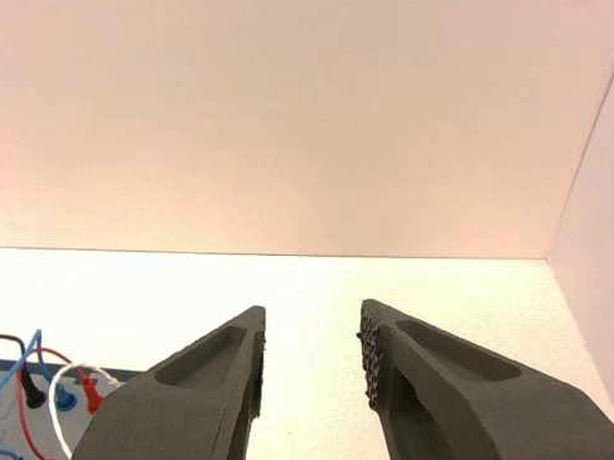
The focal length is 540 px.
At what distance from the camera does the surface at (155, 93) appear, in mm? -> about 489 mm
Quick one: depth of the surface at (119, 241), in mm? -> about 603 mm
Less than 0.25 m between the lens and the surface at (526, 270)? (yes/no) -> no
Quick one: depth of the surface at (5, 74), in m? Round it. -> about 0.48 m
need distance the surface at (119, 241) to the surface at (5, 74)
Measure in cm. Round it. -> about 21 cm
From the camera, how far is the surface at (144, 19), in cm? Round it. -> about 45 cm
